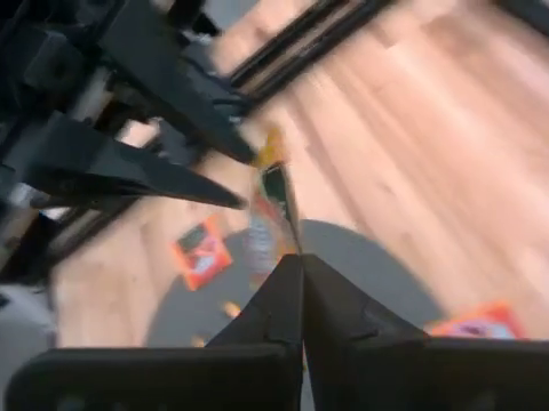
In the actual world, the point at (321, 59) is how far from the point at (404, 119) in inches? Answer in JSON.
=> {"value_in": 5.9}
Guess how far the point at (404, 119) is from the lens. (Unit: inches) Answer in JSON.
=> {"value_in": 16.1}
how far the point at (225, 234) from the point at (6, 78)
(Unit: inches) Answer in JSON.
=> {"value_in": 13.4}
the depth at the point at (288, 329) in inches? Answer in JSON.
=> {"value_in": 2.5}
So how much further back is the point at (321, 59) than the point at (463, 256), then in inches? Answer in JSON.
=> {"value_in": 6.0}
